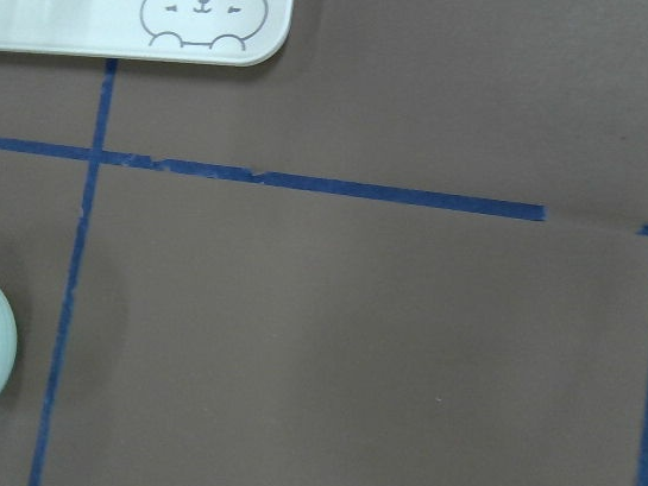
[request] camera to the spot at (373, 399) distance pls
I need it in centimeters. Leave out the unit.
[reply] 35.7
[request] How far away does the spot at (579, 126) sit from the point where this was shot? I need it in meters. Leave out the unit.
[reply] 0.339
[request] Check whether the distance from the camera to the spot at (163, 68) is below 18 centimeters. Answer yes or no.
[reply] no
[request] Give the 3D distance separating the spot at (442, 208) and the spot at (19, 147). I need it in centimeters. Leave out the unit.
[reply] 33.6
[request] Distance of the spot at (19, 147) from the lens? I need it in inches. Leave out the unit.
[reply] 17.2
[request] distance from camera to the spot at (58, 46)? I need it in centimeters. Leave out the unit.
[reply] 42.8
